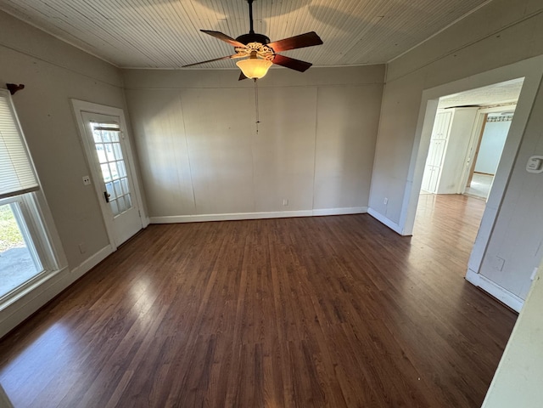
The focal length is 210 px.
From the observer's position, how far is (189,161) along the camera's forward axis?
393 centimetres

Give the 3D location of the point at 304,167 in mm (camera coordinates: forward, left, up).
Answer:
(4148, -647, 731)

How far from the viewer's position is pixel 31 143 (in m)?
2.10

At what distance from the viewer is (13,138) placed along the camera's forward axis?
196 cm

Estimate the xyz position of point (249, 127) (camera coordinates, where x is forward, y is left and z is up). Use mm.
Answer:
(3854, 414, 1413)

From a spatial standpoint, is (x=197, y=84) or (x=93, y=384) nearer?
(x=93, y=384)

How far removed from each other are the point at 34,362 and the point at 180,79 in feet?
12.7

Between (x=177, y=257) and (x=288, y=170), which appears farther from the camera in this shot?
(x=288, y=170)

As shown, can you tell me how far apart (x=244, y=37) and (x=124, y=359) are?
2.79 metres

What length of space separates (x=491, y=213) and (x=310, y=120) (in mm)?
2856

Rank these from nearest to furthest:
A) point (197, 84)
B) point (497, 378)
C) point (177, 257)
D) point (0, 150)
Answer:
point (497, 378)
point (0, 150)
point (177, 257)
point (197, 84)

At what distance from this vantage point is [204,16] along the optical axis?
2102 millimetres

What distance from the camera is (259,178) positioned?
4148mm

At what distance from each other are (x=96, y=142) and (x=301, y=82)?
334 centimetres

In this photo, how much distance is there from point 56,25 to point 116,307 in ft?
9.73

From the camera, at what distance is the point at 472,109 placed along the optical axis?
17.5ft

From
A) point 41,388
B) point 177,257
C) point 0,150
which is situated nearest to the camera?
point 41,388

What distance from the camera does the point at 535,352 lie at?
0.56m

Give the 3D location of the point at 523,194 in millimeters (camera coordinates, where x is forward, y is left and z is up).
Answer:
(1862, -2237, 87)

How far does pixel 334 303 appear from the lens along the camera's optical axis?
2123mm

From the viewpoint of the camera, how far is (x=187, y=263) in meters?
2.88

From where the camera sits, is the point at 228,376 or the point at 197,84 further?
the point at 197,84

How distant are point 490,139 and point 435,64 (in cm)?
887
